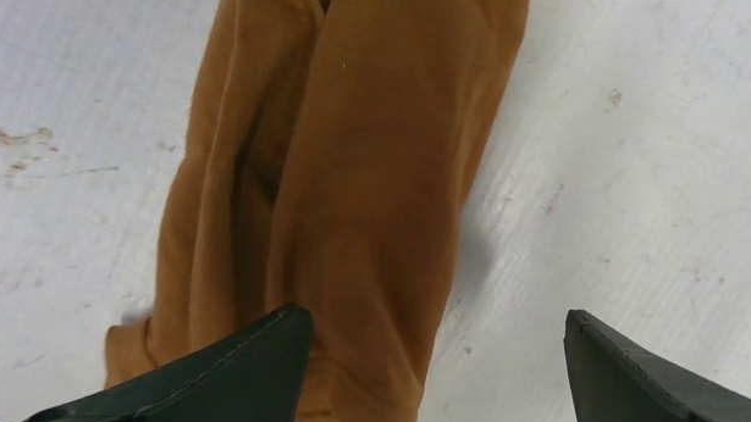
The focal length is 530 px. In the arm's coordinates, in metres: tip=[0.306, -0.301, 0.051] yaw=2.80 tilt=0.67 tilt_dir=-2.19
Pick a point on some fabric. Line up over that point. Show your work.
Fabric: pixel (353, 76)
Going straight down, the gripper lands at: (424, 297)
Gap right in the picture ≈ -0.020 m
Gap up in the picture ≈ 0.067 m
Picture right, in the arm's axes = (cos(yaw), sin(yaw)) = (cos(2.80), sin(2.80)) = (-0.942, 0.335)
Picture up, in the arm's axes = (-sin(yaw), cos(yaw)) = (-0.335, -0.942)
Move = gap right * picture right + gap up * picture up = -0.020 * (-0.942, 0.335) + 0.067 * (-0.335, -0.942) = (-0.004, -0.070) m
Target = tip + move = (0.306, -0.301) + (-0.004, -0.070) = (0.302, -0.371) m
Length of the move = sqrt((-0.004)^2 + (-0.070)^2) = 0.070 m
Already lined up (within 0.02 m)? 0.070 >= 0.02, so no
